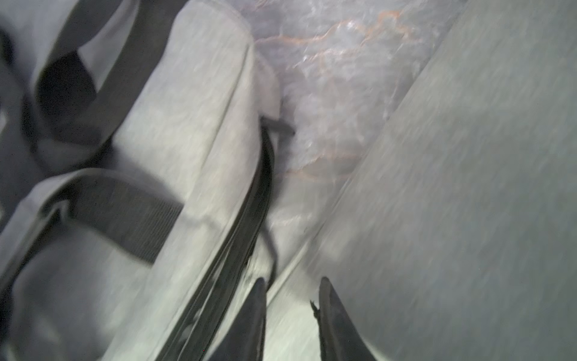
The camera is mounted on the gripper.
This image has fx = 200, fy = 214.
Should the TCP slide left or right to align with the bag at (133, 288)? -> left
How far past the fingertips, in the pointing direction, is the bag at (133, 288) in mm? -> 6 mm
